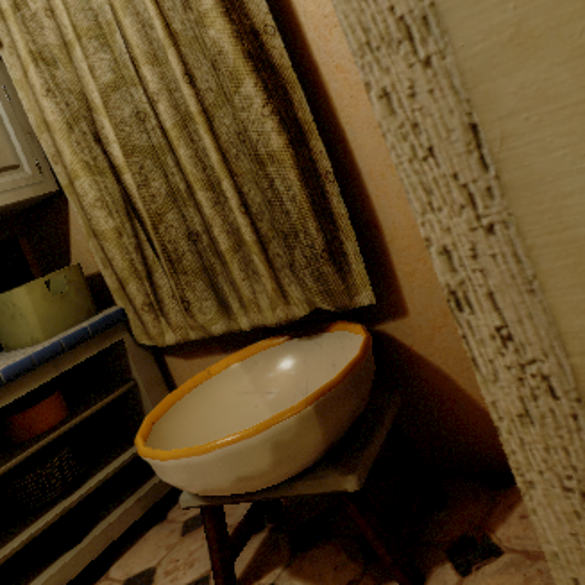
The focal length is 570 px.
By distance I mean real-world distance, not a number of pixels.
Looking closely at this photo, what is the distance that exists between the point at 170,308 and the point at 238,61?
1.04 m

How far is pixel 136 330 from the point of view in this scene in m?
2.42

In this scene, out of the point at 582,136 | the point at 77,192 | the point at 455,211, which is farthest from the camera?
the point at 77,192

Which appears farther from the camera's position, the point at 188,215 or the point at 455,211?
the point at 188,215

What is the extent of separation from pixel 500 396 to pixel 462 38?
16.8 inches

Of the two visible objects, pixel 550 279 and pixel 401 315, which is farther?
pixel 401 315

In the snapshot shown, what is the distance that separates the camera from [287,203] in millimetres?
1667

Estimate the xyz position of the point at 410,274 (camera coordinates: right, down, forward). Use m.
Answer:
(0.36, -0.06, 1.69)

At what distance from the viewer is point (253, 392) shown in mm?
1987

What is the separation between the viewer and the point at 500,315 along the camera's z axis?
0.66m

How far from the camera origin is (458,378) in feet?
5.71

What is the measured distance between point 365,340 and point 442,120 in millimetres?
1060

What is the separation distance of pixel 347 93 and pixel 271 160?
0.29 meters

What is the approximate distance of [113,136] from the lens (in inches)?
77.2

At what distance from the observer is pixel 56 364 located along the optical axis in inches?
87.6

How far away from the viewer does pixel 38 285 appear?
233 centimetres

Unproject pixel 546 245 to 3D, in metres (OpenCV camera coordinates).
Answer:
(0.26, -0.05, 0.57)

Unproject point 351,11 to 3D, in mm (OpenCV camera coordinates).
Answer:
(68, -324, 610)

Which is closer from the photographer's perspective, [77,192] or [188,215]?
[188,215]

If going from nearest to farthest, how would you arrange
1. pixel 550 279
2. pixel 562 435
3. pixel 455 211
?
1. pixel 550 279
2. pixel 455 211
3. pixel 562 435

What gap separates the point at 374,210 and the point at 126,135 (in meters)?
0.91

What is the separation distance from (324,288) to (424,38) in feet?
3.97

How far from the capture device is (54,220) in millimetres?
2655
